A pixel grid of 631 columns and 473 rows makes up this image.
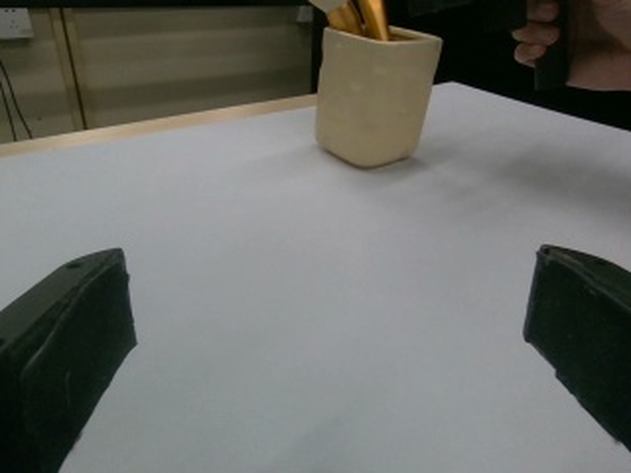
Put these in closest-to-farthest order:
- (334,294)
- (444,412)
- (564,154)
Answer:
1. (444,412)
2. (334,294)
3. (564,154)

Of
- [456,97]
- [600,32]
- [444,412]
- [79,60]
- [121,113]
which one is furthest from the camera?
[121,113]

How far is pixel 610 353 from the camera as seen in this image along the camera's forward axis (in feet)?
0.25

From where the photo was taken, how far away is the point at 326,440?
0.561ft

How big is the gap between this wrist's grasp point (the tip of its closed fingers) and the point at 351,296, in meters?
0.14

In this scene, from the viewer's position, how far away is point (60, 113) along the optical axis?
1294 mm

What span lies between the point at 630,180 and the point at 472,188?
0.17m

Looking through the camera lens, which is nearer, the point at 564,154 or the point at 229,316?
the point at 229,316

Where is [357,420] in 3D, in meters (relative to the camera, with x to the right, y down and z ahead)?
(0.017, 0.077, 0.180)

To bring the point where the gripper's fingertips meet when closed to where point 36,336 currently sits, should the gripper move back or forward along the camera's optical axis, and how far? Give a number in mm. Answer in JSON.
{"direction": "back", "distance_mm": 55}

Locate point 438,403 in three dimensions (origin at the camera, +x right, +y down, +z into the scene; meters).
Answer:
(0.054, 0.073, 0.192)

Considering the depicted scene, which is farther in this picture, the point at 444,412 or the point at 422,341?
the point at 422,341

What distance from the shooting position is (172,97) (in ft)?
4.98

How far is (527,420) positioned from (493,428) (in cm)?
1.7

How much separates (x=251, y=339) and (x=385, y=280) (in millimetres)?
92

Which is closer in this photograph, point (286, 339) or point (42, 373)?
point (42, 373)

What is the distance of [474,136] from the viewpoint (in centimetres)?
49.5

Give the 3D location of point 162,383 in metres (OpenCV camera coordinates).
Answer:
(-0.068, 0.065, 0.184)

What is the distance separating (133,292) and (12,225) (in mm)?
113

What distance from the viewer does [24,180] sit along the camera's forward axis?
1.047ft

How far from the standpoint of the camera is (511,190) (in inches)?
15.16

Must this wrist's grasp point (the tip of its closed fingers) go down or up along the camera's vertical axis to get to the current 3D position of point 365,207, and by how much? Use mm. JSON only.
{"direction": "up", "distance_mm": 30}

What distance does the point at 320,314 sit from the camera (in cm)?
23.1

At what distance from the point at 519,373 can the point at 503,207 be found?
0.582 ft

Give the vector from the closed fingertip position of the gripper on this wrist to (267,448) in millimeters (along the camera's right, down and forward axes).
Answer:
(-21, 75, 51)

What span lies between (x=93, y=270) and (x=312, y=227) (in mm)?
230

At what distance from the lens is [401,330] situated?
227mm
